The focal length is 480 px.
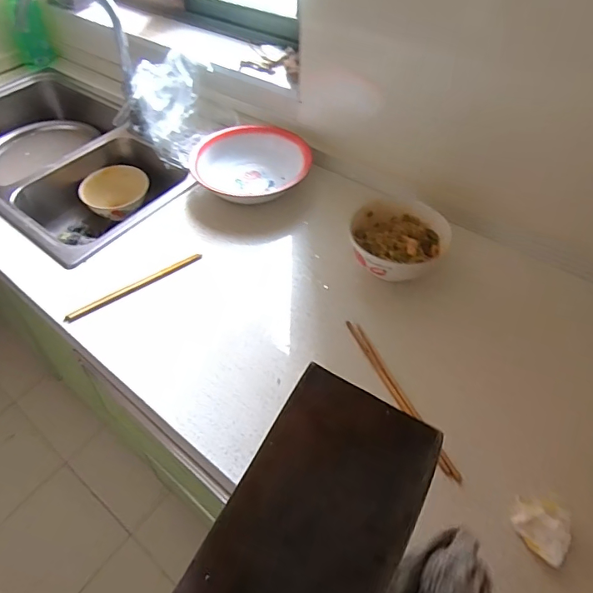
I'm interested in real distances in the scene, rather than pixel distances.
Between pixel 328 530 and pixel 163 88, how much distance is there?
0.913 meters

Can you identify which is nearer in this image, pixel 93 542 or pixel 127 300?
pixel 127 300

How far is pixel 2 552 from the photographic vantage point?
1.222m

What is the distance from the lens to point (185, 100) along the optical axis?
985 millimetres

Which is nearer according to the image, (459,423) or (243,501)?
(243,501)

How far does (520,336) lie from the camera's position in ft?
2.527

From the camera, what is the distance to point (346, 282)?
79.6 centimetres

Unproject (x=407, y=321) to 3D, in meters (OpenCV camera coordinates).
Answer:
(0.169, 0.035, 0.768)

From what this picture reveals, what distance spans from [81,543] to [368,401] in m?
1.248

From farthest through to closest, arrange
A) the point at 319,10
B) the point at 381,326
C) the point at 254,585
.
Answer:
the point at 319,10
the point at 381,326
the point at 254,585

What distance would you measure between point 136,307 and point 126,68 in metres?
0.552

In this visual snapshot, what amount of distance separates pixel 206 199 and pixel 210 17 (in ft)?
1.778

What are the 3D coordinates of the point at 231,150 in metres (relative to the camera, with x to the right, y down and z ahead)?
(-0.138, -0.307, 0.971)

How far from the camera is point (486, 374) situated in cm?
71.2

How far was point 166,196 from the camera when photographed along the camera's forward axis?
2.992ft

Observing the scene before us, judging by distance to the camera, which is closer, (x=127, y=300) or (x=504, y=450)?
(x=504, y=450)

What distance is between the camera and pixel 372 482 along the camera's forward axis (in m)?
0.343

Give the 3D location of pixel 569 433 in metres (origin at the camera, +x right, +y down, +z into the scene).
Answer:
(0.332, 0.165, 0.642)

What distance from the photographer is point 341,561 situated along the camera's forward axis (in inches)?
12.76

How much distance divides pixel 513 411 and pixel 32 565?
4.050 feet

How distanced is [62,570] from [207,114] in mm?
1209

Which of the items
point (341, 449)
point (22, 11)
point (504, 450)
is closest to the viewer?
point (341, 449)

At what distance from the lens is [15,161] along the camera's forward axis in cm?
123.7
